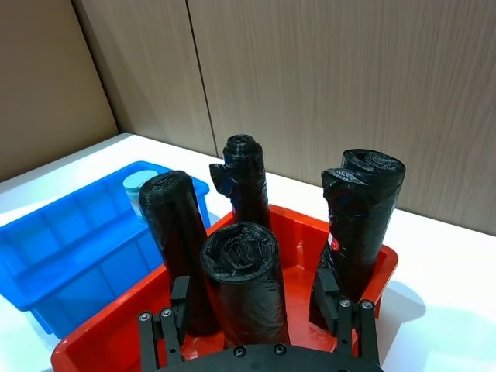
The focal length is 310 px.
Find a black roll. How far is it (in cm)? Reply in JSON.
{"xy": [244, 282], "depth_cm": 14.3}
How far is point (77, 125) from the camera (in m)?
0.809
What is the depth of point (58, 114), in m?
0.769
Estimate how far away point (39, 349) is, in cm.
31.2
